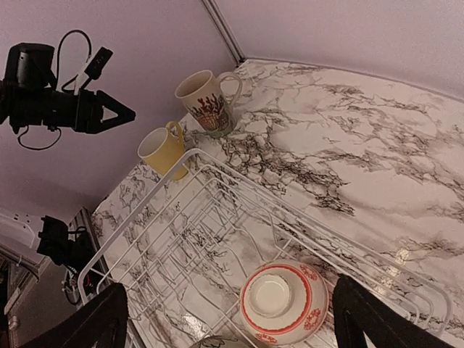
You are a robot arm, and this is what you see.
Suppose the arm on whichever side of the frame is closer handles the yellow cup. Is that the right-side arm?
no
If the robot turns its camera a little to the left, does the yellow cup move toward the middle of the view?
yes
